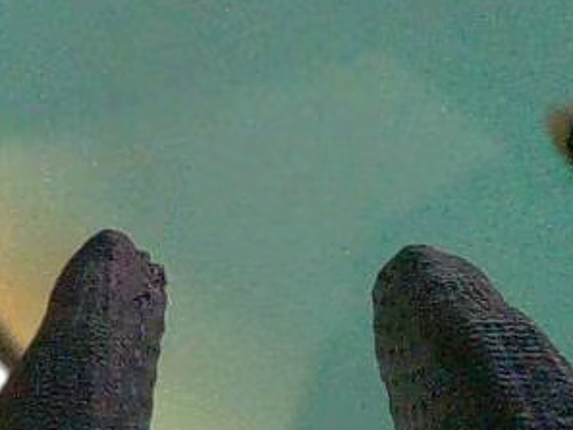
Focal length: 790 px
Say whether the spot at (467, 378) sits closer to the lens than the plate at (350, 149) does. Answer: Yep.
Tell which is farther away: the spot at (570, 95) or the spot at (431, 411). Answer: The spot at (570, 95).
how far is it the spot at (218, 170) to the plate at (350, 149)
In mm, please. A rough figure will do. Write numbers in words. Answer: Thirty-six millimetres.
Please determine how far apart the spot at (467, 378) and the spot at (546, 147) are. In mm, please. A rough figure will do. Write numbers in words. Answer: One hundred fifty-eight millimetres.
Has the spot at (546, 147) got more than 360 millimetres of space between it and the camera? Answer: Nope.
What depth would a depth sensor at the camera report for the spot at (496, 328), in mm? A rough figure will do. Write numbers in words. Answer: Seventy-nine millimetres.
What depth would a depth sensor at the camera report for the spot at (218, 170), in mm? A rough figure will do. Write numbers in words. Answer: One hundred ninety-three millimetres.
